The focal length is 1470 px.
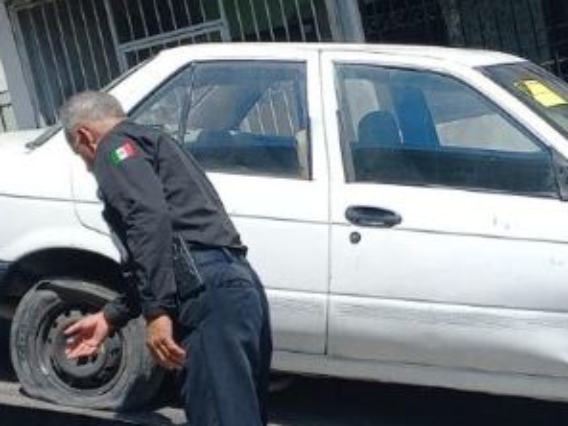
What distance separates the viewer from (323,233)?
18.3 feet

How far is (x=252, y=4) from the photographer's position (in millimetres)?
13020

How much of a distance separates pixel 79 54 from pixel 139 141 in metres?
9.58

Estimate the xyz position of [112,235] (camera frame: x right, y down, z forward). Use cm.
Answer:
(-60, 8, 516)

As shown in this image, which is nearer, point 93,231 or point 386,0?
point 93,231

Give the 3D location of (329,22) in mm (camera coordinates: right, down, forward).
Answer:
(389, -1637, 12671)

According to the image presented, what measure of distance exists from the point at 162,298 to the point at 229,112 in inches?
58.5

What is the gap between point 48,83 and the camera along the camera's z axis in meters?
14.3

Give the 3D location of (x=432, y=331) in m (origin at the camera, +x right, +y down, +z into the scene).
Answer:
(0.56, 0.44, 5.47)

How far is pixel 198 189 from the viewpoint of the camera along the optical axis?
483cm

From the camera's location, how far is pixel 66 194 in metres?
5.78

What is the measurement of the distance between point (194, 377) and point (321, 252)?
109 cm

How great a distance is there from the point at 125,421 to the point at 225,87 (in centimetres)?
145

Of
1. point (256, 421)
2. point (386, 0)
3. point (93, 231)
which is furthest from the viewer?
point (386, 0)

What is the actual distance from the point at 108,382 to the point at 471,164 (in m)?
1.61

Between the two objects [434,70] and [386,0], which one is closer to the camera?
[434,70]

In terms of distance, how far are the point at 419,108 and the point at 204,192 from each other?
125 centimetres

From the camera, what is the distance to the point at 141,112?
592cm

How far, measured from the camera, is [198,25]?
525 inches

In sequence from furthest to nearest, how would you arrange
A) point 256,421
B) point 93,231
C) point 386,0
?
point 386,0 → point 93,231 → point 256,421

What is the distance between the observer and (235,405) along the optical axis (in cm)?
459

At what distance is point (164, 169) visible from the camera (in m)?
4.83
